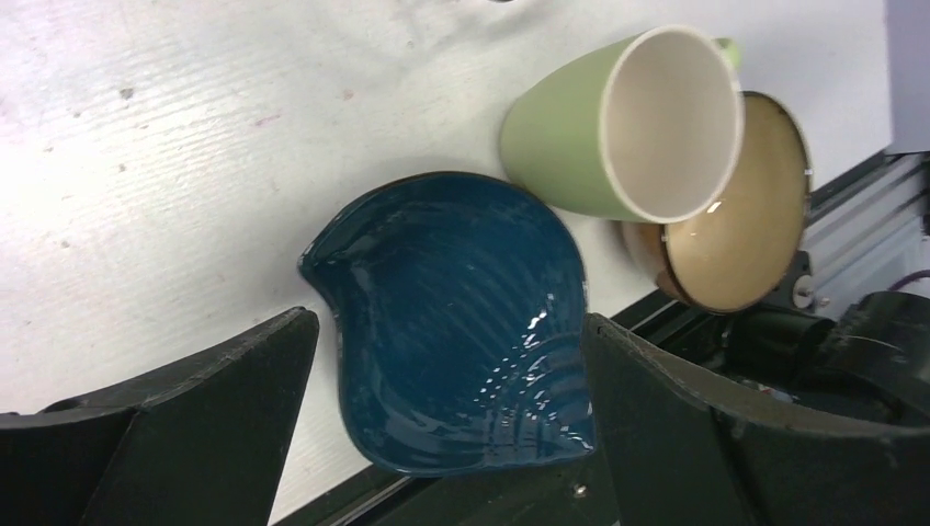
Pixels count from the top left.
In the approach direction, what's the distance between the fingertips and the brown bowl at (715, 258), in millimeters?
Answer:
About 130 mm.
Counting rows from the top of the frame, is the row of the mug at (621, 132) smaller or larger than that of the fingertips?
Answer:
Smaller.
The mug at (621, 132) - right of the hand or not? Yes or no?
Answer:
Yes.
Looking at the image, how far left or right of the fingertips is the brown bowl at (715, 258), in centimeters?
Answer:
Right by 17.6 cm.
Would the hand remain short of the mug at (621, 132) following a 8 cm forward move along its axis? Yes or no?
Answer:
Yes.
